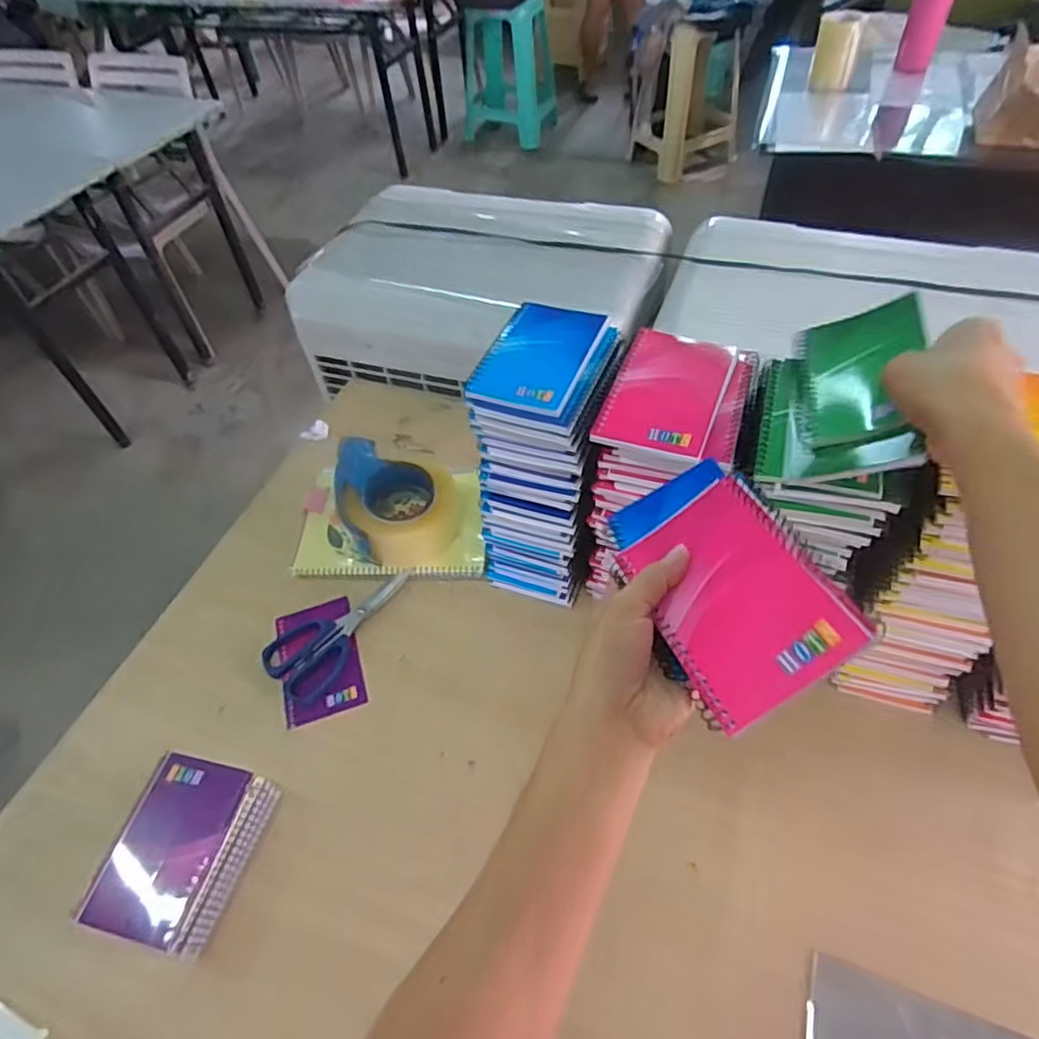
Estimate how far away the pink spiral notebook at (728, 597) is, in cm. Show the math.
Edge pixels: (644, 496), (802, 692)
True size parallel to the image plane ≈ 13.5 cm
Apparent size = sqrt((802 - 644)^2 + (692 - 496)^2) = 252 px
Focal length ≈ 650 px
Depth = focal length * true size / apparent size = 650 * 13.5 / 252 = 34.8 cm
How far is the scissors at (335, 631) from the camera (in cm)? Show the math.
Edge pixels: (274, 679), (408, 574)
True size parallel to the image plane ≈ 17.9 cm
Apparent size = sqrt((408 - 274)^2 + (679 - 574)^2) = 170 px
Depth = focal length * true size / apparent size = 650 * 17.9 / 170 = 68.4 cm
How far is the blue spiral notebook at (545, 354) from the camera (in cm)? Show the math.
Edge pixels: (568, 309), (513, 412)
True size parallel to the image plane ≈ 9.7 cm
Apparent size = sqrt((568 - 513)^2 + (412 - 309)^2) = 117 px
Depth = focal length * true size / apparent size = 650 * 9.7 / 117 = 53.9 cm
